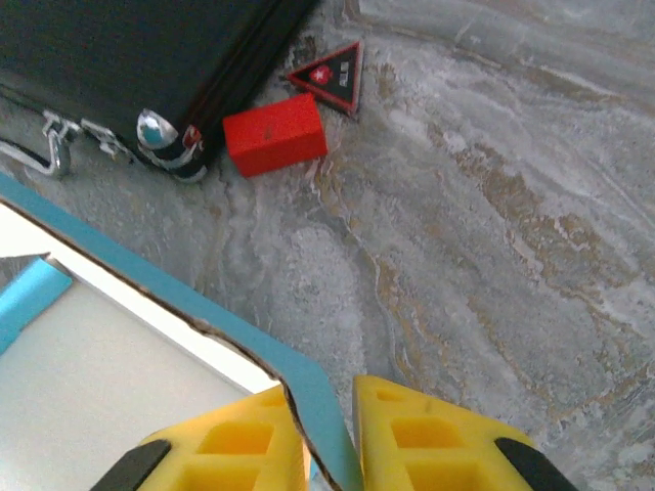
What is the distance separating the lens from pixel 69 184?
11.39 inches

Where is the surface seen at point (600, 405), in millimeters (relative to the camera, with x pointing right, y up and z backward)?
(138, -81, -202)

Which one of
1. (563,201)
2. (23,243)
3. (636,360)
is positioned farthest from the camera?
(23,243)

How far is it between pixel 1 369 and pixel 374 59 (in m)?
0.318

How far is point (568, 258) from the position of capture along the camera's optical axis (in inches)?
8.99

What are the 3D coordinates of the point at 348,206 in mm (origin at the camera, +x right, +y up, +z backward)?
(13, 25, -256)

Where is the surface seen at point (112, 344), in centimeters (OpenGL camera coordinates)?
(-13.0, -5.9, -23.7)

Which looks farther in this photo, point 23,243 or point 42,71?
point 23,243

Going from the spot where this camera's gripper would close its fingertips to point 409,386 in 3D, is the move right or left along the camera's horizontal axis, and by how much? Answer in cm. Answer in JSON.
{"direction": "right", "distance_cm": 4.3}

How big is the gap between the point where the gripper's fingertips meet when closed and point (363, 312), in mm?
140

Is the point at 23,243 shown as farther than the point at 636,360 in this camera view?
Yes

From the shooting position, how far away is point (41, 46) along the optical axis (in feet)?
0.815

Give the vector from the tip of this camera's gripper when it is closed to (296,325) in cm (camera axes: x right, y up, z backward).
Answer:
(-2.0, -1.1, -14.1)

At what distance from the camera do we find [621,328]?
212 millimetres

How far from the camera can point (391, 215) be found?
25.0 cm

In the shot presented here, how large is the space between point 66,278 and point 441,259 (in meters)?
0.233

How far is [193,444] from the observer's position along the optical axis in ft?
0.210

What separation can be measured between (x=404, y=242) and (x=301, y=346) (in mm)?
87

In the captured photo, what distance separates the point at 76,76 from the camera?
23.6cm

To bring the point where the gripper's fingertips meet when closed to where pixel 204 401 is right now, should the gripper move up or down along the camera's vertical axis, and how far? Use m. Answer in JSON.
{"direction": "down", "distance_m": 0.051}

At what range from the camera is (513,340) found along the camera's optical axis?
0.217 meters

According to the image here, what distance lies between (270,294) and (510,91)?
0.210 meters

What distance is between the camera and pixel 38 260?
243mm

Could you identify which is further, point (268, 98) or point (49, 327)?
point (268, 98)

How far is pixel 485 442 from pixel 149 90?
236 millimetres

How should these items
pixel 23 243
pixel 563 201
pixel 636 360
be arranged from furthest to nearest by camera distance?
pixel 23 243, pixel 563 201, pixel 636 360

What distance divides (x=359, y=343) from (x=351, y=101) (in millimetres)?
161
